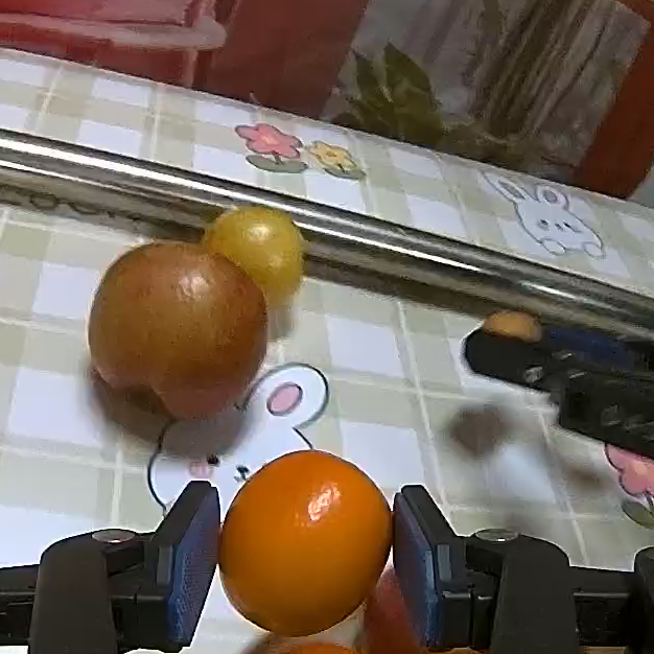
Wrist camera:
Question: Verify: width of the brownish-red round fruit at x=180, y=323 > 3.6 inches?
a. Yes
b. No
Answer: b.

Question: Is the orange at x=307, y=531 small enough across to fit a 2.8 inches opening?
a. No
b. Yes
Answer: b.

Question: Give the depth of the orange at x=307, y=531 relative to the camera.
a. 10.6 inches
b. 3.7 inches
c. 7.5 inches
d. 5.3 inches
Answer: d.

Question: the depth at the brownish-red round fruit at x=180, y=323?
a. 108.3 inches
b. 49.3 inches
c. 22.5 inches
d. 10.3 inches
Answer: d.

